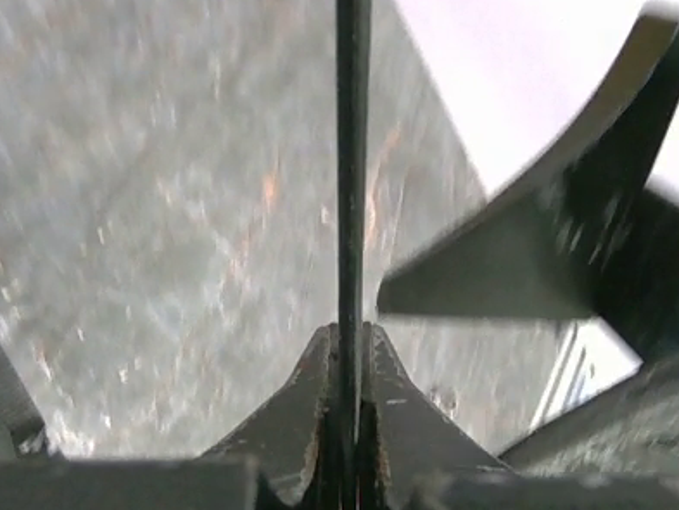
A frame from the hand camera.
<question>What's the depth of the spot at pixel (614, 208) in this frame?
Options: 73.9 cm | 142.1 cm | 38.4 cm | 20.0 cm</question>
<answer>20.0 cm</answer>
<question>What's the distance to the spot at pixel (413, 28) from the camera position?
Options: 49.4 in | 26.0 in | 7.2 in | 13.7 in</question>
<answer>26.0 in</answer>
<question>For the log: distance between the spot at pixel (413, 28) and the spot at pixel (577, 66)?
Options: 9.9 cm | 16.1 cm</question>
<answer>16.1 cm</answer>
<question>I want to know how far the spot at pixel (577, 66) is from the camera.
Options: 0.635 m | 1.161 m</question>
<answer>0.635 m</answer>
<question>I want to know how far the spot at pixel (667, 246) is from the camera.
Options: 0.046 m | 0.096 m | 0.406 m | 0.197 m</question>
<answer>0.197 m</answer>
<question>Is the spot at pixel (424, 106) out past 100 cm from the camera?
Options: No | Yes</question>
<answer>No</answer>
